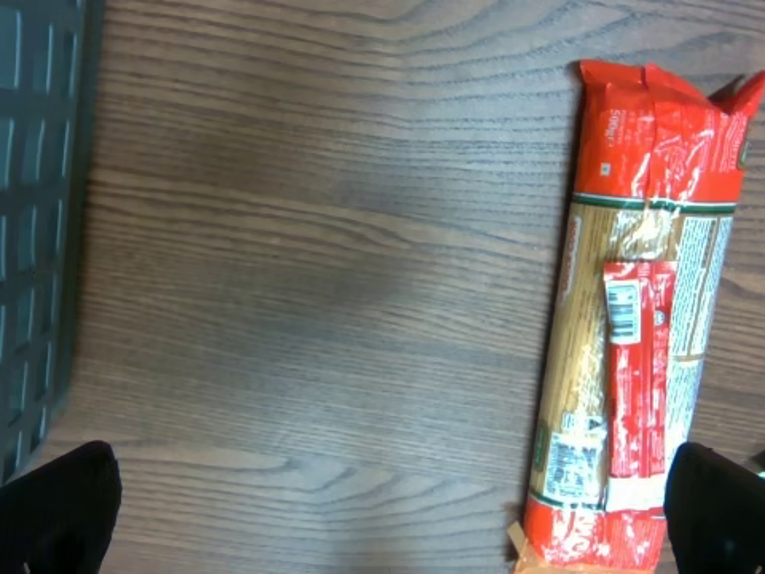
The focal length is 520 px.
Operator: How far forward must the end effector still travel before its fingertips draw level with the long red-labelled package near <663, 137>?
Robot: 18.2cm ahead.
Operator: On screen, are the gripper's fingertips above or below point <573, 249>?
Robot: In the photo, the gripper's fingertips are below point <573, 249>.
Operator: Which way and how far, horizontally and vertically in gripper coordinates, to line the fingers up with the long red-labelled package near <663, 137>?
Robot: Move the gripper 13.4cm to the right and 2.9cm up.
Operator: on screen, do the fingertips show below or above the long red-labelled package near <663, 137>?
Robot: In the frame, the fingertips are below the long red-labelled package near <663, 137>.
